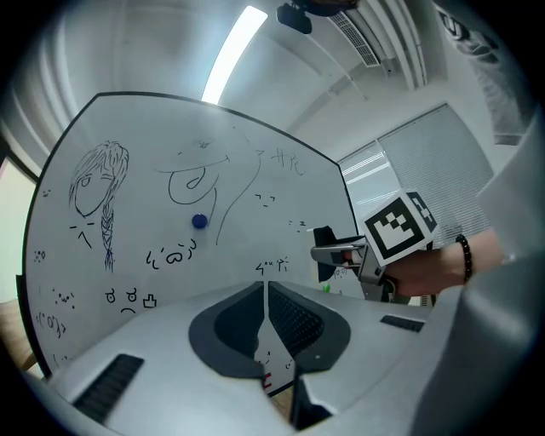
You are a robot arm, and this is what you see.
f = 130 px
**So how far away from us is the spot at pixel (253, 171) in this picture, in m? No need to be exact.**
Approximately 0.35 m.

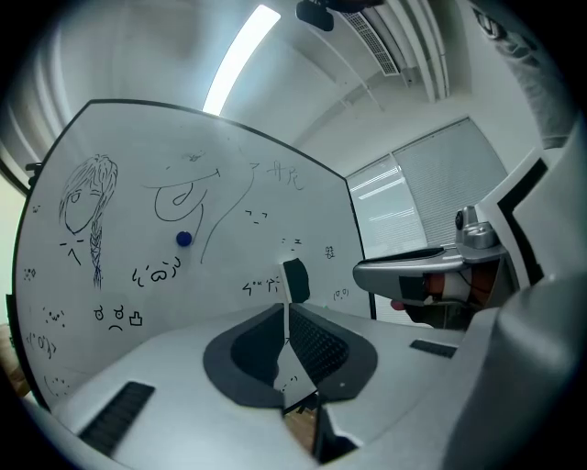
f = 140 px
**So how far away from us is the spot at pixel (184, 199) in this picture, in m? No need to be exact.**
Approximately 0.25 m.

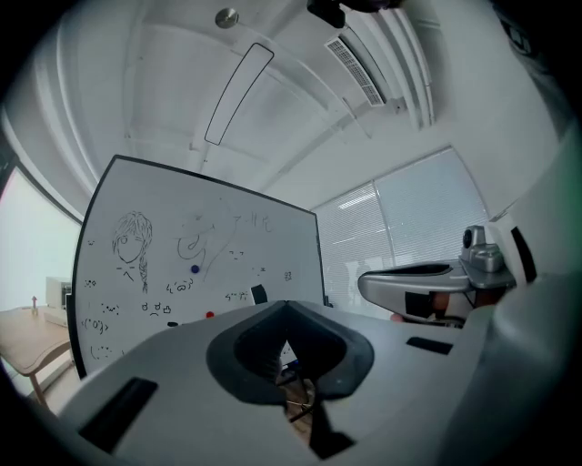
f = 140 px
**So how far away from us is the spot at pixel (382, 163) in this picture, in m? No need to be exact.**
Approximately 1.56 m.

